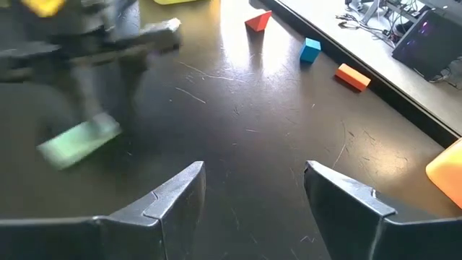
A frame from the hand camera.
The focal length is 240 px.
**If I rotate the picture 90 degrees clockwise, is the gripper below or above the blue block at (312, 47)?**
above

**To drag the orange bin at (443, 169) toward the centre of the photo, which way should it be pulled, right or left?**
left

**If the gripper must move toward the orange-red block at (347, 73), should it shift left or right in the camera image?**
right

